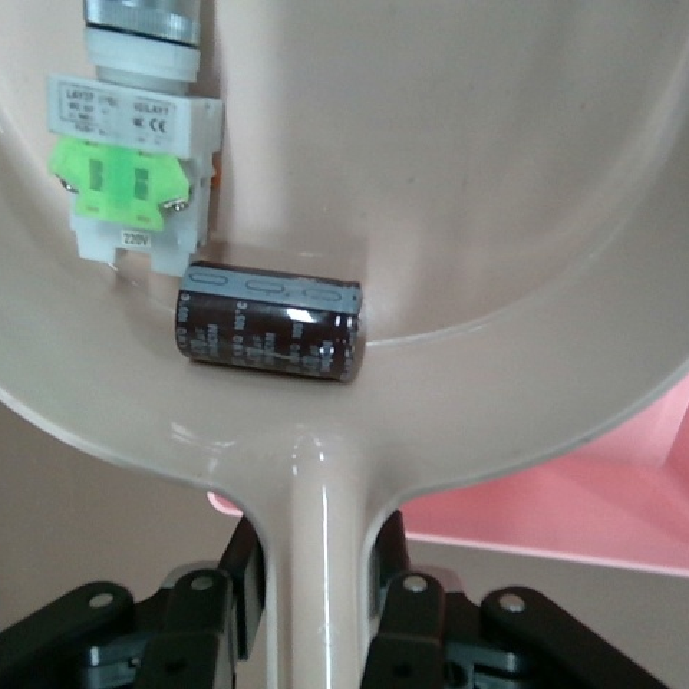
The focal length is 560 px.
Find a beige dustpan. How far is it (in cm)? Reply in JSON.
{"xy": [495, 171], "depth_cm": 17.3}
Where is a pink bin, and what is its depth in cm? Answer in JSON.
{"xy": [639, 487], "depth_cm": 38.6}
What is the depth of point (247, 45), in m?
0.162
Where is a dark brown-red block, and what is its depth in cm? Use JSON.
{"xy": [269, 320], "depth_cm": 16.9}
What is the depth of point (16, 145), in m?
0.166
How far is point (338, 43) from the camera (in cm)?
16.2
